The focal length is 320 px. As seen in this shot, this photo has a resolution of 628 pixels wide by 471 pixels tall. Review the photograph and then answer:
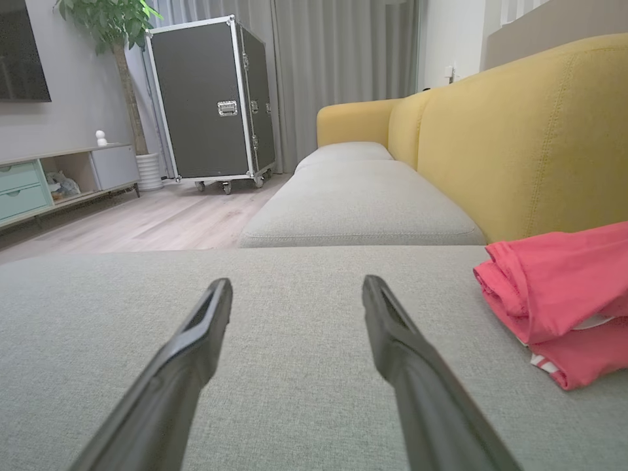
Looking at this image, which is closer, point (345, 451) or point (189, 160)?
point (345, 451)

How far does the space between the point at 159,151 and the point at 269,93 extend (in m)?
1.48

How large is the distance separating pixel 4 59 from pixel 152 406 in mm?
3060

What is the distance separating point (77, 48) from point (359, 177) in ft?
10.13

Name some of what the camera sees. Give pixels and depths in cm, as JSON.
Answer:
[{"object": "garment", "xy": [587, 295], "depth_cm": 25.2}]

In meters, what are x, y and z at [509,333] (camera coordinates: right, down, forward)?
(0.173, 0.087, 0.289)

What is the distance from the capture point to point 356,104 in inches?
111.12

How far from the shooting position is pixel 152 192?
3208mm

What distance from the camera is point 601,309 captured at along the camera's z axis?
239mm

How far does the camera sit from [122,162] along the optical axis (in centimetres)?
277.4

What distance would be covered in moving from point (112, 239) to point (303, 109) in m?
2.49

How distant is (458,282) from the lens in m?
0.38

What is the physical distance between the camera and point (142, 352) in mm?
276

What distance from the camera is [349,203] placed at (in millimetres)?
806

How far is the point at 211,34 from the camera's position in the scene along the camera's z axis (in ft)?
7.99

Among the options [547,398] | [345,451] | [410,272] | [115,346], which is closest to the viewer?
[345,451]

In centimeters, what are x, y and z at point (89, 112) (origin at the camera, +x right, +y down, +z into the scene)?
(-203.3, -112.1, 284.3)

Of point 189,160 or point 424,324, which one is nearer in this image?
point 424,324
